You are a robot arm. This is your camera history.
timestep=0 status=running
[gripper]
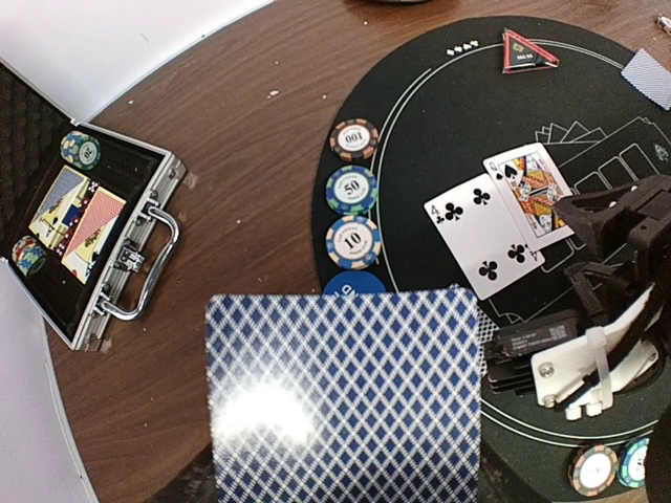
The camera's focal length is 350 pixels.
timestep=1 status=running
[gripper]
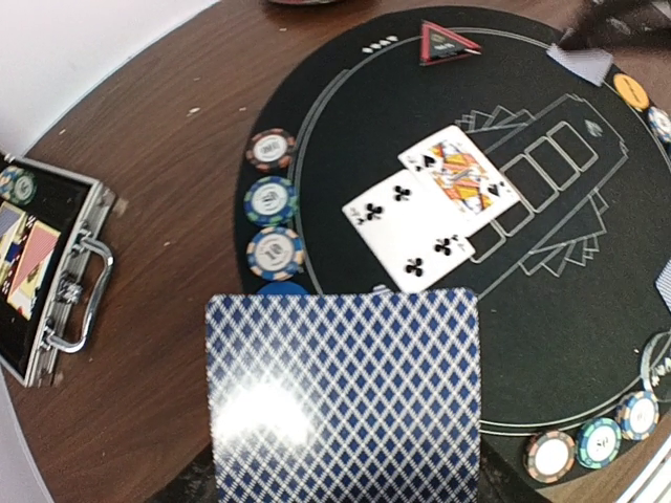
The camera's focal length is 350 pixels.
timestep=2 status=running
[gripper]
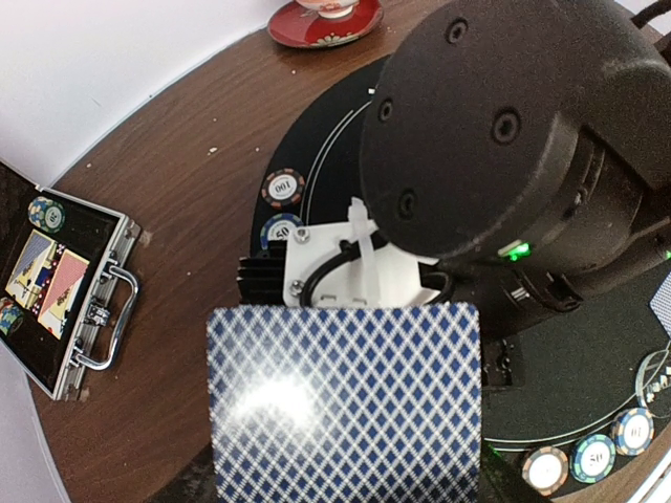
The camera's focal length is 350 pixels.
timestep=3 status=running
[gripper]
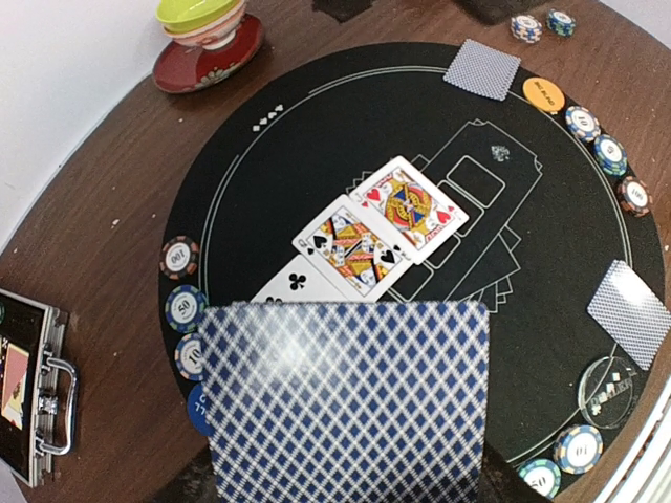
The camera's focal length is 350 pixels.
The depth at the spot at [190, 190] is 32.3 cm.
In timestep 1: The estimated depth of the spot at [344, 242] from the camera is 25.9 cm.
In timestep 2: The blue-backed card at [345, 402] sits 6.9 cm from the camera.
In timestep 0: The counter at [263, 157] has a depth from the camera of 30.4 cm.
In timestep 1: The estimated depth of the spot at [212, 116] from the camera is 30.8 cm.
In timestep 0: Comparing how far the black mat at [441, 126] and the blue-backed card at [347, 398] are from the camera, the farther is the black mat.
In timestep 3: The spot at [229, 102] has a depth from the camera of 35.6 cm.
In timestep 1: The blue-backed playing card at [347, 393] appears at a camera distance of 7.1 cm.
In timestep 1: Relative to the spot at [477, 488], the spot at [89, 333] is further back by 19.0 cm.
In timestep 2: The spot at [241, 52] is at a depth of 41.8 cm.
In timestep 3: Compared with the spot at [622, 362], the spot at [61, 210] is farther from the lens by 12.6 cm.
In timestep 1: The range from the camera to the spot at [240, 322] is 7.3 cm.
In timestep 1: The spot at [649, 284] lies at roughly 22.8 cm from the camera.
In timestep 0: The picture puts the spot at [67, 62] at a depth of 31.4 cm.
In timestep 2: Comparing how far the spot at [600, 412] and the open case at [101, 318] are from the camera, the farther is the open case at [101, 318].
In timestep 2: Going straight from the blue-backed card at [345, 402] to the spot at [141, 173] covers 40.7 cm.
